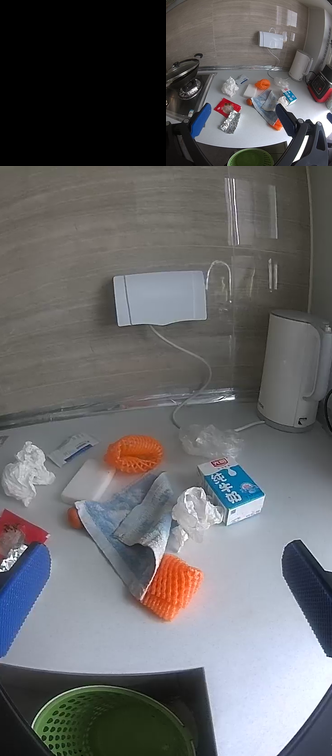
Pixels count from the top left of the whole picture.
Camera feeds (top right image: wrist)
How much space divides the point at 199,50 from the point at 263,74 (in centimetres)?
57.0

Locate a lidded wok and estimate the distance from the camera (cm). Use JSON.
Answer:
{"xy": [180, 72], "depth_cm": 27.2}

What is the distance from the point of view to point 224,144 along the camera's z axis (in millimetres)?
240

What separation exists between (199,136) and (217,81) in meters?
0.383

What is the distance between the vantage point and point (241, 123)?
1.075ft

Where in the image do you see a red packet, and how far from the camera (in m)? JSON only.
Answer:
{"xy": [227, 107], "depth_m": 0.378}

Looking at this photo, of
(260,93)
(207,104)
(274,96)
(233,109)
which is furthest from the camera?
(260,93)

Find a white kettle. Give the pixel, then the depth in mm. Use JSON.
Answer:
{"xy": [299, 65], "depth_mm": 518}

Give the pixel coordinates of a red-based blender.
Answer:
(326, 81)

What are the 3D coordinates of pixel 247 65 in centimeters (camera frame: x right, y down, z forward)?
(-1.1, -15.4, 66.4)

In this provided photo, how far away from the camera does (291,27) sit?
448 millimetres

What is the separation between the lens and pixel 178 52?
1.563ft

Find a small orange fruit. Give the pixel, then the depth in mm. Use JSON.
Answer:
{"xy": [249, 102], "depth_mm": 398}

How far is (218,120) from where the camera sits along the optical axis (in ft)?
1.057

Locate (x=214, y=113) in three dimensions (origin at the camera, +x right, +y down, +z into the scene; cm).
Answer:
(-17.0, 15.5, 34.8)

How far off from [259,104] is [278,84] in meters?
0.204

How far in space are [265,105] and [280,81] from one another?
0.215m

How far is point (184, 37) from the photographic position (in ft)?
1.333

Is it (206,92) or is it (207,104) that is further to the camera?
(206,92)

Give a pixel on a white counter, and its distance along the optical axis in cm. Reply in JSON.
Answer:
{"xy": [250, 132], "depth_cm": 29.3}

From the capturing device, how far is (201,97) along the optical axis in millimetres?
402

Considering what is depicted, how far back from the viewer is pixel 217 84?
0.511 metres
